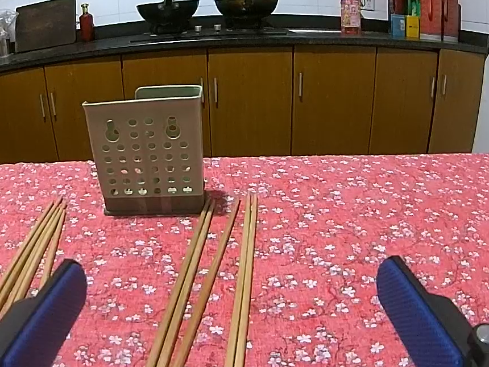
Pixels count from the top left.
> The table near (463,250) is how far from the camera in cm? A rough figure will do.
32 cm
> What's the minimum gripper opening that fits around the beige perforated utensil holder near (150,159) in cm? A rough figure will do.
13 cm
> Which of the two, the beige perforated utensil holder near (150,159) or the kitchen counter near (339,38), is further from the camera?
the kitchen counter
